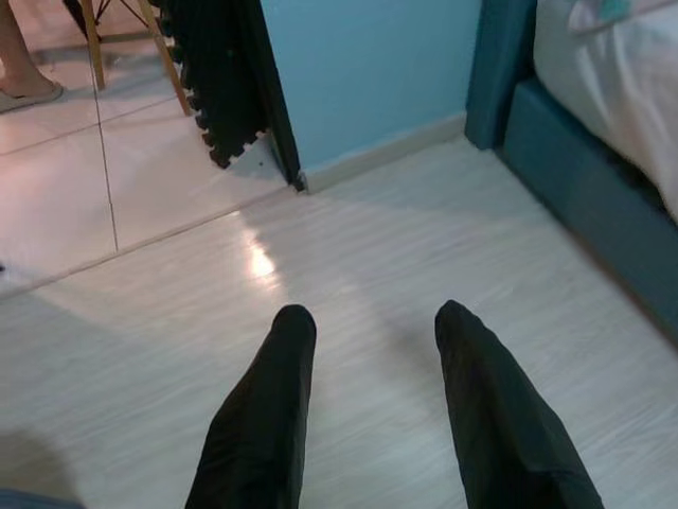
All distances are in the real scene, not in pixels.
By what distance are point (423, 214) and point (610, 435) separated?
1.669ft

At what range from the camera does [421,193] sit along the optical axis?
37.66 inches

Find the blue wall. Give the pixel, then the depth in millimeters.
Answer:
(372,73), 824 millimeters

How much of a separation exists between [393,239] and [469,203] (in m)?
0.190

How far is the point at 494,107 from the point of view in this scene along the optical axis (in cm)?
89.3

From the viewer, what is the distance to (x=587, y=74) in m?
0.653

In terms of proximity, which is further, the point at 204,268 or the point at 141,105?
the point at 141,105

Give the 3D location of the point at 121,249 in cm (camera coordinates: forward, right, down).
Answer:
(92.2, -47.7, -1.1)

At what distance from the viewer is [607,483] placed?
0.625 metres

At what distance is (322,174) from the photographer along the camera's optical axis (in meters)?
0.947

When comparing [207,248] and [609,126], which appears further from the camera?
[207,248]

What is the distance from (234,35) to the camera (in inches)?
31.29

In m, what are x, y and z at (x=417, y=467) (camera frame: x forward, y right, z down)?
(0.654, 0.112, 0.321)

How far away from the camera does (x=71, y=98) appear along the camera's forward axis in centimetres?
122.6

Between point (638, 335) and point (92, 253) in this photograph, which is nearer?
point (638, 335)

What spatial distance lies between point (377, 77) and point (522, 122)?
30.1 cm

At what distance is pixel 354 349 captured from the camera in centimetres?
77.7

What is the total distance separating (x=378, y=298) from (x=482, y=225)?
275mm
